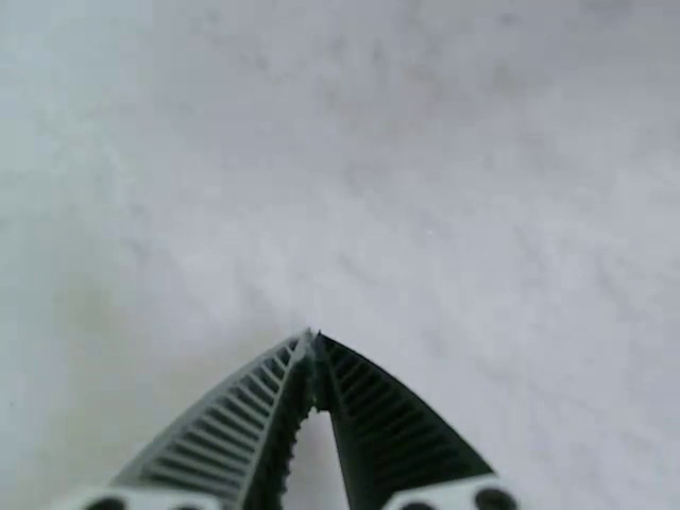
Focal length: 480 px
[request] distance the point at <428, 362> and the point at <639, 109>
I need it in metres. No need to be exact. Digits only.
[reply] 0.09
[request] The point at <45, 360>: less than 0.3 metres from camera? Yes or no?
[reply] yes
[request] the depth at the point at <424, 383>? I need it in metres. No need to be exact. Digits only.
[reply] 0.14
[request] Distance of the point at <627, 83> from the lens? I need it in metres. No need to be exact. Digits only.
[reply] 0.14
